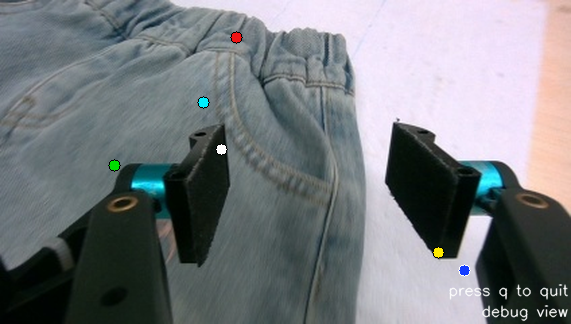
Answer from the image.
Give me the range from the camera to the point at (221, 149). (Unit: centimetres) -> 9.9cm
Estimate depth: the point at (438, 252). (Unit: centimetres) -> 8.1cm
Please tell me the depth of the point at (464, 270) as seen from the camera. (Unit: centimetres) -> 14.0cm
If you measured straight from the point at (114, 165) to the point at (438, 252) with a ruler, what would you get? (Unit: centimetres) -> 15.3cm
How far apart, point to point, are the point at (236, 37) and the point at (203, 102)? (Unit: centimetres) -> 6.1cm
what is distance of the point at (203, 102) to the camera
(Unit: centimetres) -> 17.1cm
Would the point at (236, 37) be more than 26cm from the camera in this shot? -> nope
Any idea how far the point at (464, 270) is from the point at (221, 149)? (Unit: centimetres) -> 12.8cm
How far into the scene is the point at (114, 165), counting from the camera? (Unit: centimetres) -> 15.4cm
